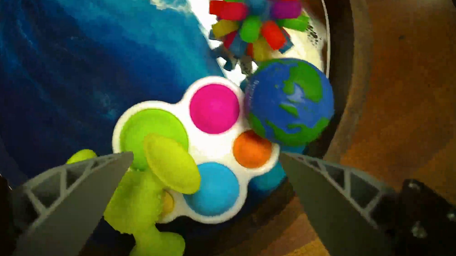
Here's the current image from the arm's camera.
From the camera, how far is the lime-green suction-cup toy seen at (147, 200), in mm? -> 146 mm
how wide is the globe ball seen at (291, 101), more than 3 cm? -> yes
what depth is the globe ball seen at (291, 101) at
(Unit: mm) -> 133 mm
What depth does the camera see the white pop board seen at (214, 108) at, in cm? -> 18.7 cm
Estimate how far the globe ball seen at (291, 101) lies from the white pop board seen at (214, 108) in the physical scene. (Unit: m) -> 0.070 m
